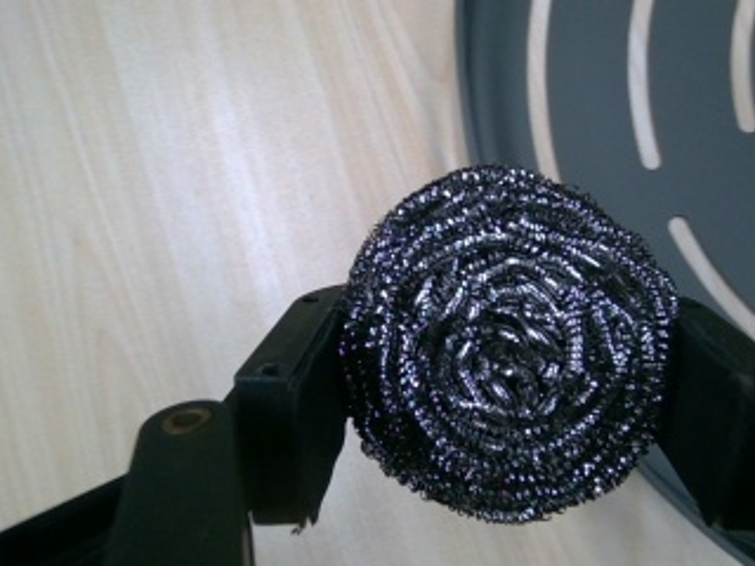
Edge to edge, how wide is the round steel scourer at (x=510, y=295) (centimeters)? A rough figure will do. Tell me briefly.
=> The estimated width of the round steel scourer at (x=510, y=295) is 5 cm.
